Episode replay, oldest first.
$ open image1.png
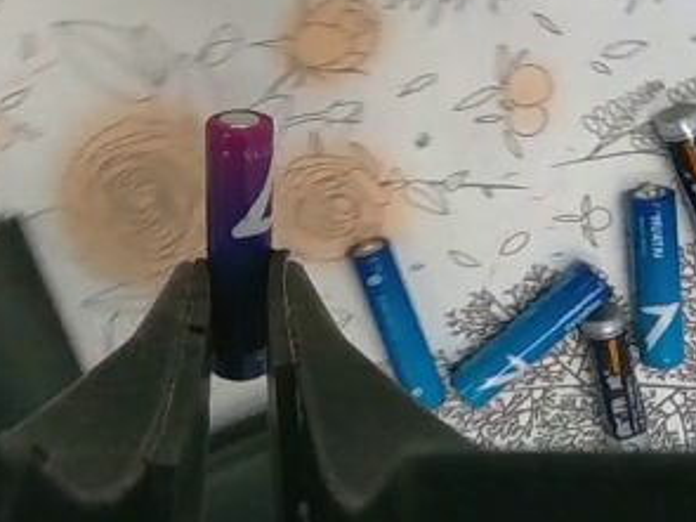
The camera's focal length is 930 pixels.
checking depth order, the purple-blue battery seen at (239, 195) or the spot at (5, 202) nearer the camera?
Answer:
Between the purple-blue battery seen at (239, 195) and the spot at (5, 202), the one more in the foreground is the purple-blue battery seen at (239, 195).
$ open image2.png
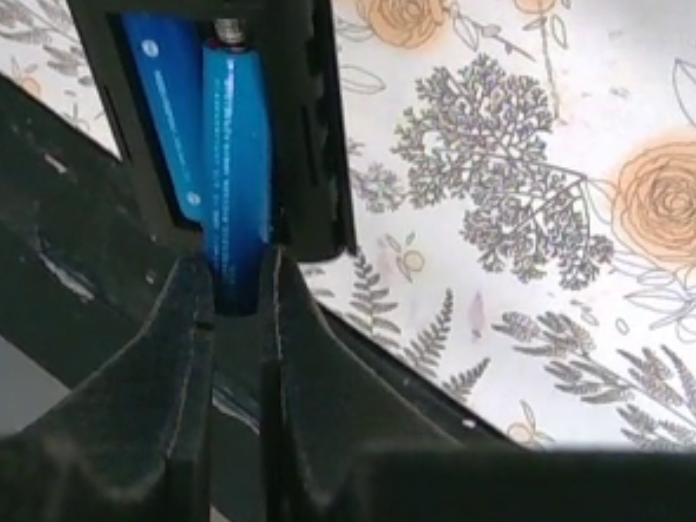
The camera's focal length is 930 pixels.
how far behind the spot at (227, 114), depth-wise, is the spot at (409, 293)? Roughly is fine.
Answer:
In this image, the spot at (409, 293) is behind the spot at (227, 114) by roughly 21 centimetres.
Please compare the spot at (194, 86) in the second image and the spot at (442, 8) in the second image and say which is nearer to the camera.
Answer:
Out of the spot at (194, 86) in the second image and the spot at (442, 8) in the second image, closest to the camera is the spot at (194, 86) in the second image.
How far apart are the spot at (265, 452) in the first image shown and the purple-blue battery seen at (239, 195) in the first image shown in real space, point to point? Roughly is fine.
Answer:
The purple-blue battery seen at (239, 195) in the first image shown lies at a distance from the spot at (265, 452) in the first image shown of about 11 centimetres.
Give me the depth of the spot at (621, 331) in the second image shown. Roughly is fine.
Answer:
The distance from the camera to the spot at (621, 331) in the second image shown comes out to 32 centimetres.
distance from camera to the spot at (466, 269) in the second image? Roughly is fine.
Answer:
The spot at (466, 269) in the second image has a depth from the camera of 33 centimetres.
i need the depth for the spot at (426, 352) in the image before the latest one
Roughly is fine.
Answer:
Judging by eye, the spot at (426, 352) in the image before the latest one is 22 centimetres from the camera.
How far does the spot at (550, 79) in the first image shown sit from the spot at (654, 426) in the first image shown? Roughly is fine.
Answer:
The spot at (654, 426) in the first image shown and the spot at (550, 79) in the first image shown sit about 9 centimetres from each other.
